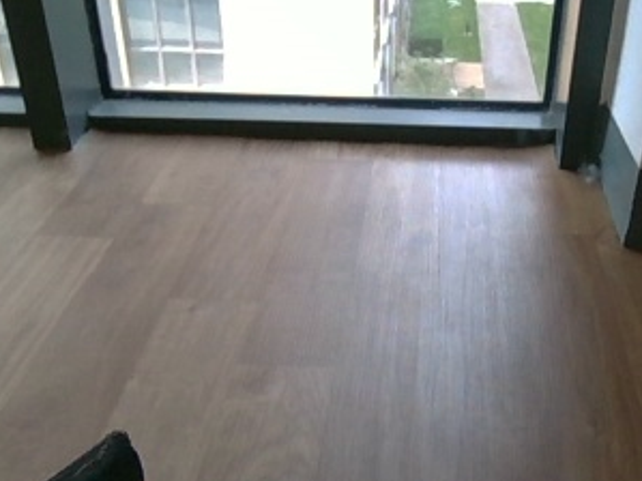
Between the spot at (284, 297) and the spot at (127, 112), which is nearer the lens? the spot at (284, 297)
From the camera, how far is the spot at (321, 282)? ~105.0 centimetres
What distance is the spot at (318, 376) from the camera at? ~88.0 centimetres
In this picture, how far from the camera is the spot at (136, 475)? ~9.9 centimetres
